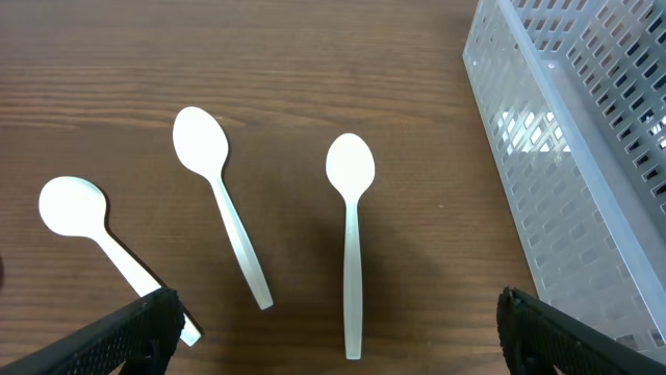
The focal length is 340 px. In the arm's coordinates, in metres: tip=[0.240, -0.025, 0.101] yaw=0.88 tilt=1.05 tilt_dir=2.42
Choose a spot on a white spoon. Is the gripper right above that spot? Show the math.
White spoon: pixel (73, 201)
Going straight down, the gripper lands at: (323, 361)
Offset right in the picture ≈ -0.178 m
Offset up in the picture ≈ 0.097 m
Picture right, in the arm's axes = (cos(yaw), sin(yaw)) = (cos(0.88), sin(0.88)) = (0.637, 0.771)
Picture up, in the arm's axes = (-sin(yaw), cos(yaw)) = (-0.771, 0.637)
Move = offset right * picture right + offset up * picture up = -0.178 * (0.637, 0.771) + 0.097 * (-0.771, 0.637) = (-0.188, -0.075) m
Goal = tip + move = (0.240, -0.025) + (-0.188, -0.075) = (0.052, -0.100) m
Distance to move = sqrt((-0.188)^2 + (-0.075)^2) = 0.202 m
Lined up (within 0.02 m)? 0.202 >= 0.02, so no
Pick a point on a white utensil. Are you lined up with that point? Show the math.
White utensil: pixel (200, 140)
Going straight down, the gripper lands at: (323, 361)
Offset right in the picture ≈ -0.100 m
Offset up in the picture ≈ 0.152 m
Picture right, in the arm's axes = (cos(yaw), sin(yaw)) = (cos(0.88), sin(0.88)) = (0.637, 0.771)
Picture up, in the arm's axes = (-sin(yaw), cos(yaw)) = (-0.771, 0.637)
Move = offset right * picture right + offset up * picture up = -0.100 * (0.637, 0.771) + 0.152 * (-0.771, 0.637) = (-0.181, 0.020) m
Goal = tip + move = (0.240, -0.025) + (-0.181, 0.020) = (0.059, -0.005) m
Distance to move = sqrt((-0.181)^2 + 0.020^2) = 0.182 m
Lined up (within 0.02 m)? 0.182 >= 0.02, so no
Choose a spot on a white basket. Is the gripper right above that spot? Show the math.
White basket: pixel (565, 56)
Going straight down, the gripper lands at: (323, 361)
Offset right in the picture ≈ 0.237 m
Offset up in the picture ≈ 0.274 m
Picture right, in the arm's axes = (cos(yaw), sin(yaw)) = (cos(0.88), sin(0.88)) = (0.637, 0.771)
Picture up, in the arm's axes = (-sin(yaw), cos(yaw)) = (-0.771, 0.637)
Move = offset right * picture right + offset up * picture up = 0.237 * (0.637, 0.771) + 0.274 * (-0.771, 0.637) = (-0.060, 0.357) m
Goal = tip + move = (0.240, -0.025) + (-0.060, 0.357) = (0.180, 0.332) m
Distance to move = sqrt((-0.060)^2 + 0.357^2) = 0.362 m
Lined up (within 0.02 m)? 0.362 >= 0.02, so no
